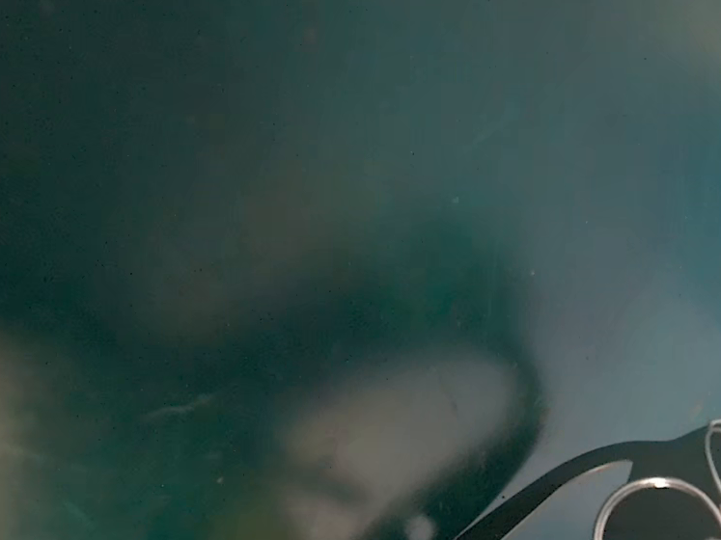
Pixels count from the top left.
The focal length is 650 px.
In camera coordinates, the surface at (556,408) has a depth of 17.7 cm.
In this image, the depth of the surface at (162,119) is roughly 8.2 cm.
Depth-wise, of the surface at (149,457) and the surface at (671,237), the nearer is the surface at (149,457).
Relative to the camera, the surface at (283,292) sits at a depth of 10.1 cm.
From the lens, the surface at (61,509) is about 9.3 cm away.
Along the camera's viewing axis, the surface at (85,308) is 8.5 cm out.
